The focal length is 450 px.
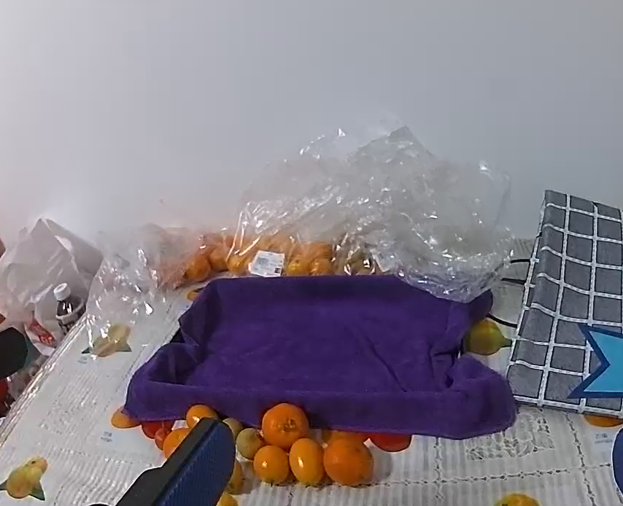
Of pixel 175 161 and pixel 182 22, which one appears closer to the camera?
pixel 182 22

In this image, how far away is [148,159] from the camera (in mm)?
760

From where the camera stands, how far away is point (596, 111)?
0.560 metres

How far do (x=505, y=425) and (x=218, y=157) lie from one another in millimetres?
592

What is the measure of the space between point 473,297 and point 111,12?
740 millimetres

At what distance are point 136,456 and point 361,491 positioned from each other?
0.760 feet

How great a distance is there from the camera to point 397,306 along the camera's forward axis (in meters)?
0.535

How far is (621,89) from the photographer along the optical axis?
533 mm

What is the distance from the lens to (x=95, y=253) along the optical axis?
2.889ft

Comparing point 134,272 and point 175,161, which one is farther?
point 175,161

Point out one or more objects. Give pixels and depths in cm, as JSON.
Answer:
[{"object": "purple towel tray", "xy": [327, 351], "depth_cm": 49.0}]

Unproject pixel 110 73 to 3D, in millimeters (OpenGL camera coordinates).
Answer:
(-373, 317, -700)

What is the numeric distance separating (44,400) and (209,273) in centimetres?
32.5

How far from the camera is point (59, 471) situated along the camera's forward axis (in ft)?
1.277

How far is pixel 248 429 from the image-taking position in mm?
384

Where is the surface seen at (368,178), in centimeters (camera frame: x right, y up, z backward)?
(7.9, 10.7, -63.8)

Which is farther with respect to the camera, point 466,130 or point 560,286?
point 466,130

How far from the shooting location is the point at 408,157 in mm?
628
